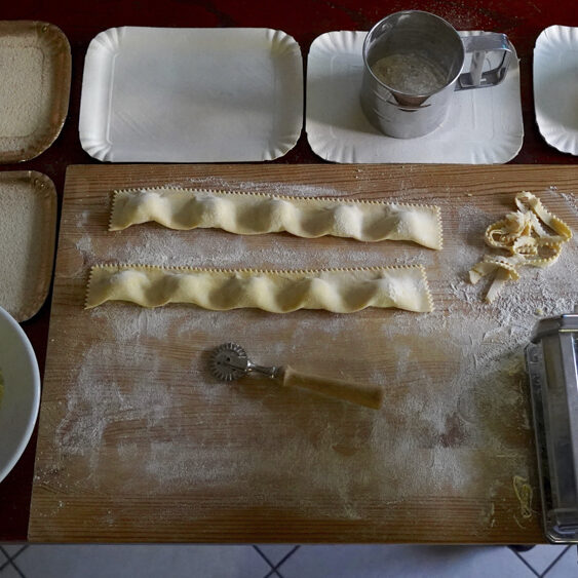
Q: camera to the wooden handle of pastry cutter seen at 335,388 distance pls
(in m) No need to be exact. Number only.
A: 0.86
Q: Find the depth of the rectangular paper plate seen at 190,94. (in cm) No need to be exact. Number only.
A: 101
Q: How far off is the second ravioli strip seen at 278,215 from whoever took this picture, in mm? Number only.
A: 931
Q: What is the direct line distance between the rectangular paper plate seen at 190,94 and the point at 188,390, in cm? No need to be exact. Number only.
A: 31
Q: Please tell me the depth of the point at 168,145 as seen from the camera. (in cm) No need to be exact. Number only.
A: 98
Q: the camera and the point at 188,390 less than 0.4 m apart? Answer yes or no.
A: no
